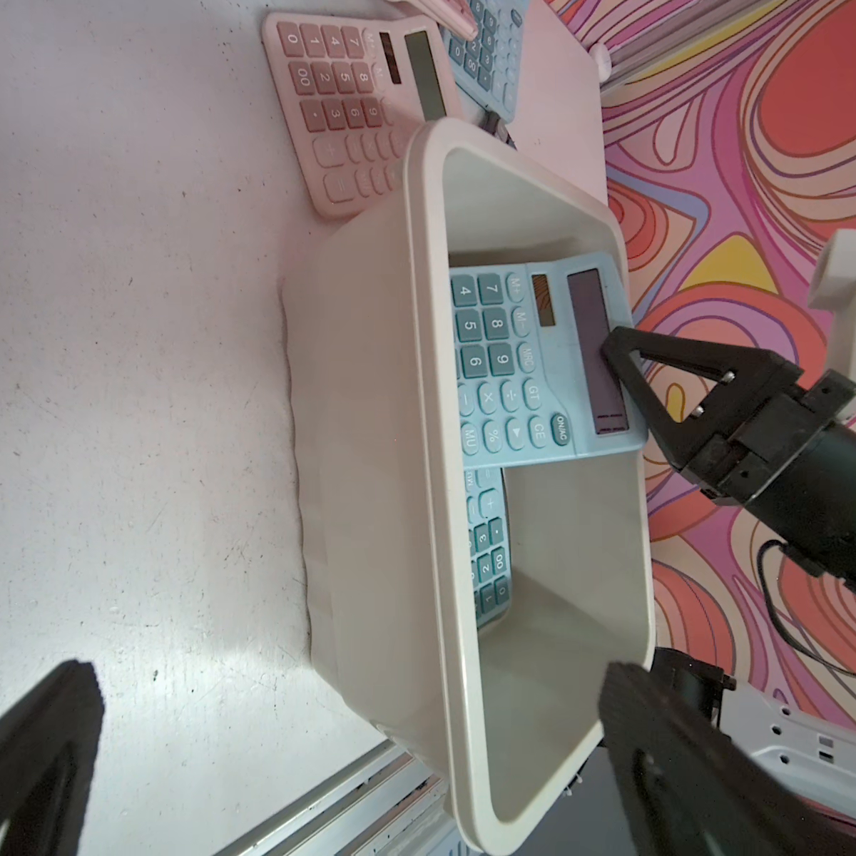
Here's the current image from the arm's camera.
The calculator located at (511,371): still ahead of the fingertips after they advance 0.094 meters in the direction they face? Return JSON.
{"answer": true}

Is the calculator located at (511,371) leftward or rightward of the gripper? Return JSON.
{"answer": "right"}

